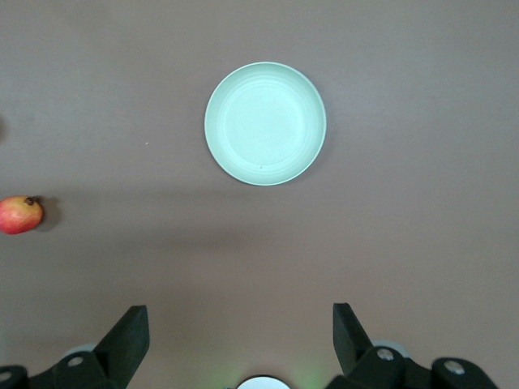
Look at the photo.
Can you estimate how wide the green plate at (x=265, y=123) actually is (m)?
The green plate at (x=265, y=123): about 0.229m.
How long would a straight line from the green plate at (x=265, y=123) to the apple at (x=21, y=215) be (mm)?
Close to 508mm.
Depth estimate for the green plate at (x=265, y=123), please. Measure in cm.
It's 60.1cm away.
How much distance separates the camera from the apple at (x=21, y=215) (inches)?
It's roughly 23.8in from the lens.
